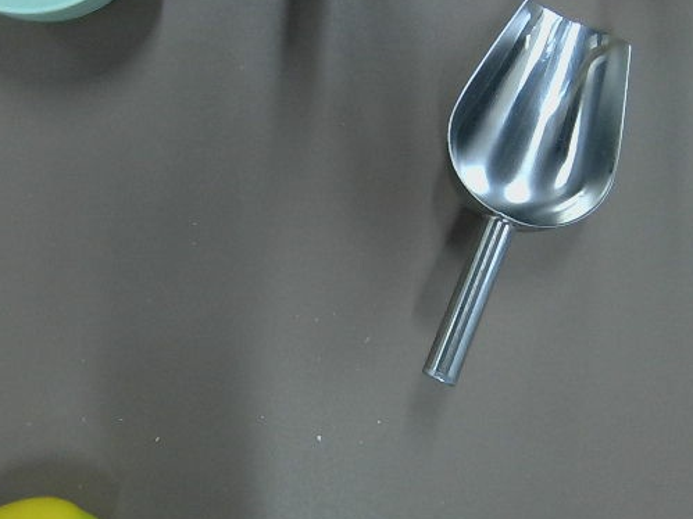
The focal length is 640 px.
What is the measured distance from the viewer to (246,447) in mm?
390

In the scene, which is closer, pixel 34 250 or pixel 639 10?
pixel 34 250

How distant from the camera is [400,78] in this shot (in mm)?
400

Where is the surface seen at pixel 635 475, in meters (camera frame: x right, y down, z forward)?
(0.175, 0.131, 0.404)

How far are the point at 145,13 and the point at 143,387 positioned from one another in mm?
232

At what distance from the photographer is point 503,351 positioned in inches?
15.78

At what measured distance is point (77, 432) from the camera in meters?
0.38

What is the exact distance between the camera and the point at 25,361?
0.38 meters

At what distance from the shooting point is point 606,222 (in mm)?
406

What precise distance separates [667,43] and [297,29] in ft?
0.77

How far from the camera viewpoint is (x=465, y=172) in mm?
362

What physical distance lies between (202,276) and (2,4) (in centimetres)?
19.2

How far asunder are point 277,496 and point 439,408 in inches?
4.38

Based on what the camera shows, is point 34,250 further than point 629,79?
No

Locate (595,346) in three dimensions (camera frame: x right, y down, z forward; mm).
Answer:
(152, 53, 404)

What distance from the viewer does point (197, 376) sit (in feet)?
1.27

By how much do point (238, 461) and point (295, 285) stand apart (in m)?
0.11

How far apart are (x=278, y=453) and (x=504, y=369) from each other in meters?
0.15

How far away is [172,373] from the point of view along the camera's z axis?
0.39 m

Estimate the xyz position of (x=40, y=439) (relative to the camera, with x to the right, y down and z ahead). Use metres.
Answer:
(-0.184, 0.109, 0.382)
